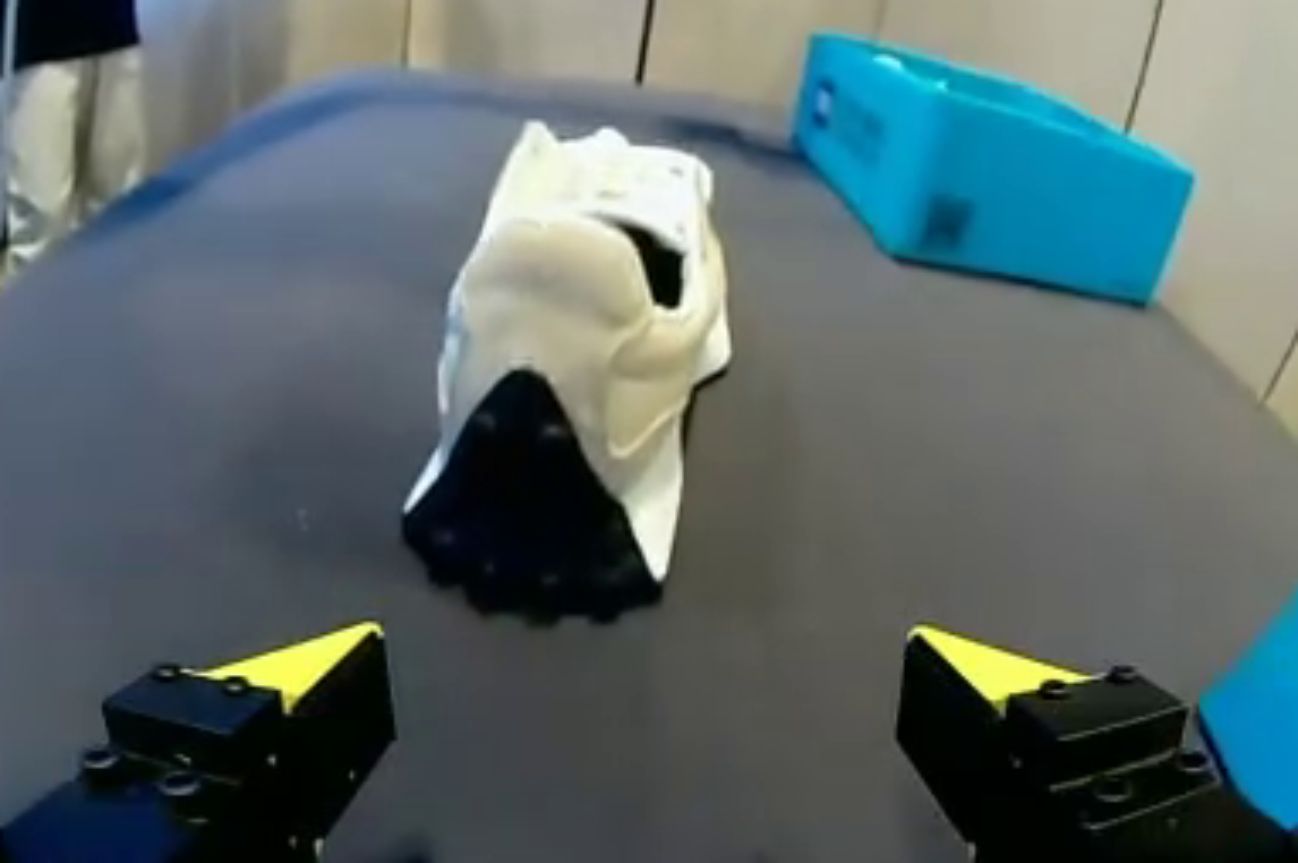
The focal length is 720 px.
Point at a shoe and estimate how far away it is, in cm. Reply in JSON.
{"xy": [589, 324], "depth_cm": 18.4}
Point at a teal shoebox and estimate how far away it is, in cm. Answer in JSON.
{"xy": [966, 171], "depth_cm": 49.9}
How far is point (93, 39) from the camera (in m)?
1.008
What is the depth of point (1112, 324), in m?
0.516
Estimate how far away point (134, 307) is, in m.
0.333
